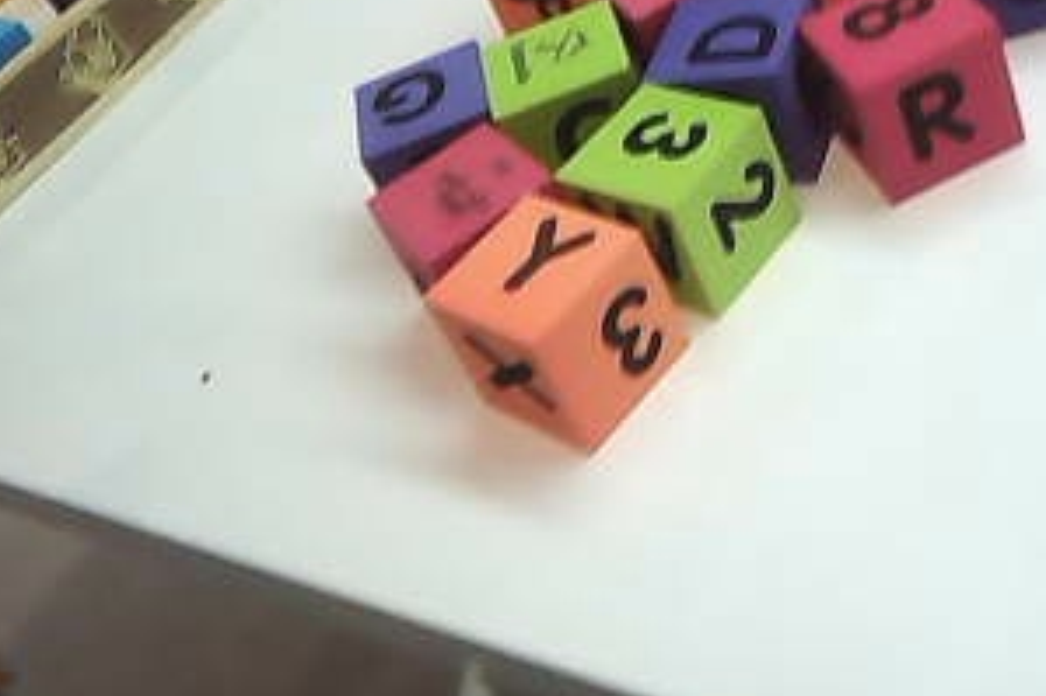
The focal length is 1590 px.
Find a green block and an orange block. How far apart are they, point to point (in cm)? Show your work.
Green block: at (687, 166), depth ≈ 49.2 cm
Orange block: at (561, 323), depth ≈ 45.8 cm
Gap across the image ≈ 5.8 cm
Depth gap = 49.2 − 45.8 = 3.4 cm
Distance = √(gap across the image² + depth gap²) = √(5.8² + 3.4²) = 6.7 cm
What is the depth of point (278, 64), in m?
0.737
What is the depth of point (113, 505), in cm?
53.6
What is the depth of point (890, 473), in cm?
43.9
